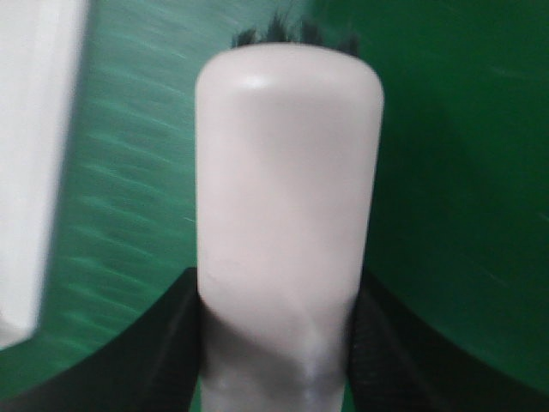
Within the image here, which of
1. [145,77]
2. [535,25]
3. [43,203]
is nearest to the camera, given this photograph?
[535,25]

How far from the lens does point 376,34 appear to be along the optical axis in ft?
0.715

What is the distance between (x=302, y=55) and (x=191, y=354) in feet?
0.241

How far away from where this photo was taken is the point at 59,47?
25.0 centimetres

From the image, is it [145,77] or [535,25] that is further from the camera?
[145,77]

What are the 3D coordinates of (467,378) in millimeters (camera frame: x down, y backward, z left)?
(31, -70, -32)

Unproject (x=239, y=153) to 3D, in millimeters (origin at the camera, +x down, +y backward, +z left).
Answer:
(-8, -92, 7)

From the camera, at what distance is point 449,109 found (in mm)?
216

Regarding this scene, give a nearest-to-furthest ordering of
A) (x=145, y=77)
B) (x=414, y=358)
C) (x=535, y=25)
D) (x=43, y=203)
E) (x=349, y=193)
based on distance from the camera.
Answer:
(x=414, y=358), (x=349, y=193), (x=535, y=25), (x=145, y=77), (x=43, y=203)

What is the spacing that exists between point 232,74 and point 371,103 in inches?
1.21

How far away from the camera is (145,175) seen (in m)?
0.253

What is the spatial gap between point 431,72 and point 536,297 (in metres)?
0.129

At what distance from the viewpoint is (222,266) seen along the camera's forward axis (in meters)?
0.100

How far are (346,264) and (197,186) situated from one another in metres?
0.041

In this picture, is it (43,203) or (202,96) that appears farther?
(43,203)

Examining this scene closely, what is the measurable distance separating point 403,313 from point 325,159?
0.038 meters

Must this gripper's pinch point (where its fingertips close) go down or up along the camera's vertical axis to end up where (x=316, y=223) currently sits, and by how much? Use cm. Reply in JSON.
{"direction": "up", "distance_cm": 2.3}

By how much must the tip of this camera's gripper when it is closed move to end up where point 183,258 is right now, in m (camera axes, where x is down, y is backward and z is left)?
(0.011, -0.136, 0.054)

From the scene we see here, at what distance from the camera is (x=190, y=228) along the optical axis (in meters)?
0.253

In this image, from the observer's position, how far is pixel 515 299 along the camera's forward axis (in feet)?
0.736

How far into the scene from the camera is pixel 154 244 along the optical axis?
25.9 centimetres

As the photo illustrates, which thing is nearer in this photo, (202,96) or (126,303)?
(202,96)

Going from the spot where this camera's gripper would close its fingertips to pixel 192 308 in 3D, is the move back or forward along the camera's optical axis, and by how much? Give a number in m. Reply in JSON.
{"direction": "back", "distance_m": 0.021}

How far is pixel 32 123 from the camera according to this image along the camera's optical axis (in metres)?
0.260

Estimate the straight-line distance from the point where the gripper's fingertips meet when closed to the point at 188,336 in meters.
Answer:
0.031

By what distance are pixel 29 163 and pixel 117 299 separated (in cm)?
10.0

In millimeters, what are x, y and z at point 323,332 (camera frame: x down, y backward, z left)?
(27, -82, -10)
